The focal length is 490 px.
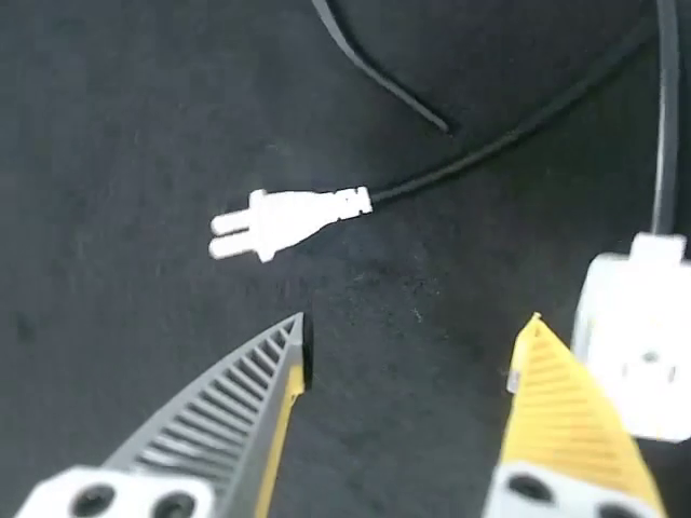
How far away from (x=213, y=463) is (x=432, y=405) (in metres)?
0.107

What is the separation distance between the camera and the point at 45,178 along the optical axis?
0.636ft

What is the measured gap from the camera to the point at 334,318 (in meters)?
0.174

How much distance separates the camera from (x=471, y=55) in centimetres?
15.3

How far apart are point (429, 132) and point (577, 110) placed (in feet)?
0.143

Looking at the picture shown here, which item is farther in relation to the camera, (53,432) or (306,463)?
(53,432)

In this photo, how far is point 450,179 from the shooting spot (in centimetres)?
15.8

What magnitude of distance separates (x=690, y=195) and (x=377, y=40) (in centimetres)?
10.5

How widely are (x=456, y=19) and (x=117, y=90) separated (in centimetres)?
12.2

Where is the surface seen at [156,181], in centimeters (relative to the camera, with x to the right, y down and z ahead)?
(-6.6, -2.6, 18.2)

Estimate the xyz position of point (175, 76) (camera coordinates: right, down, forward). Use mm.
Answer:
(-57, -63, 176)

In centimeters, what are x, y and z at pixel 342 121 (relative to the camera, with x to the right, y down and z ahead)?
(0.3, -4.4, 16.4)

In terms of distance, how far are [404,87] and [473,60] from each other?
0.073ft

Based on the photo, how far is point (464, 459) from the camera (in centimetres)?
17.1

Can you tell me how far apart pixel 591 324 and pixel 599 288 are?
1.0 cm

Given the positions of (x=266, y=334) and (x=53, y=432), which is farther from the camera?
(x=53, y=432)

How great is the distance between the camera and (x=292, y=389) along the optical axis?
4.36 inches

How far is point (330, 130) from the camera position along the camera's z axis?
0.540 feet

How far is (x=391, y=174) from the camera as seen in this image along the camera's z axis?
0.533 feet

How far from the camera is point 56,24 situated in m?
0.186

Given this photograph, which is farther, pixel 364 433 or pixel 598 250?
pixel 364 433

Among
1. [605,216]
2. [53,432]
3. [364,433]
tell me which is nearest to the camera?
[605,216]

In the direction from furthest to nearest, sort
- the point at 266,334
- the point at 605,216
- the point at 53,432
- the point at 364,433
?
the point at 53,432
the point at 364,433
the point at 605,216
the point at 266,334
